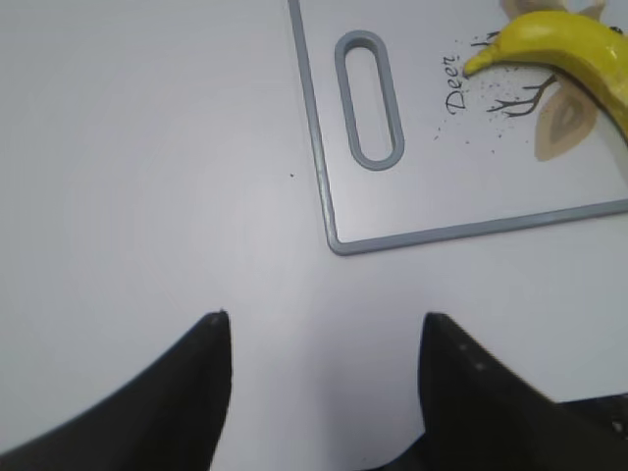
The lateral move that lines the hand up with the banana is 17.2 cm right.
The TCP, moving up or down in the tool frame to center on the banana, needs to go 7.0 cm up.
The approach depth from the fingertips to the banana is about 25.3 cm.
